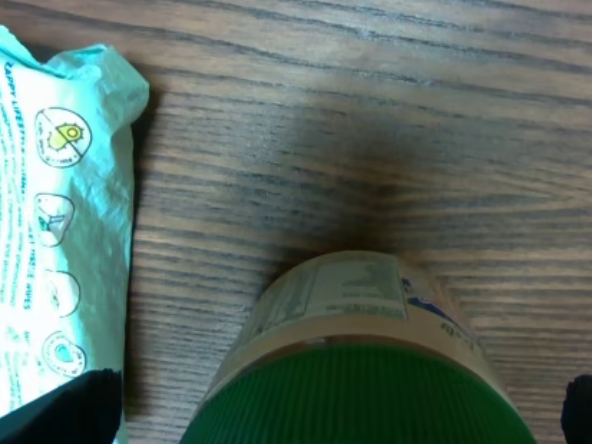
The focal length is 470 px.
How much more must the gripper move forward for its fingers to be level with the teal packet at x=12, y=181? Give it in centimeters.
2.9

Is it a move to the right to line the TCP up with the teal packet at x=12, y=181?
nope

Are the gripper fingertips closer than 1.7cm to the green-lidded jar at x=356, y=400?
nope

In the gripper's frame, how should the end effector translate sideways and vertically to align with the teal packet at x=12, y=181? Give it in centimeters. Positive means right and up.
[-7.7, 3.6]

